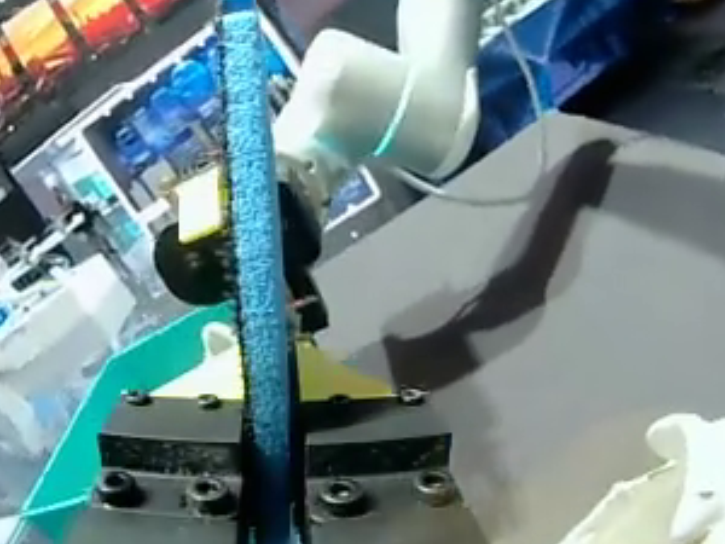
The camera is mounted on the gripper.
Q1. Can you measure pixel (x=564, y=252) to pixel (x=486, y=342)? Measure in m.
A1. Approximately 0.153 m

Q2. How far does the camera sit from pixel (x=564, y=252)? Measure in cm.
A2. Approximately 60.8 cm

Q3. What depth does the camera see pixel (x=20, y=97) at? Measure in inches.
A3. Approximately 194.7 in

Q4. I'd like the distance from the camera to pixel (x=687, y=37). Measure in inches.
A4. Approximately 97.0 in

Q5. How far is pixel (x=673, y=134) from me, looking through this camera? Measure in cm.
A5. Approximately 194.6 cm

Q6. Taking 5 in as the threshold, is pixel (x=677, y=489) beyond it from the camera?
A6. Yes

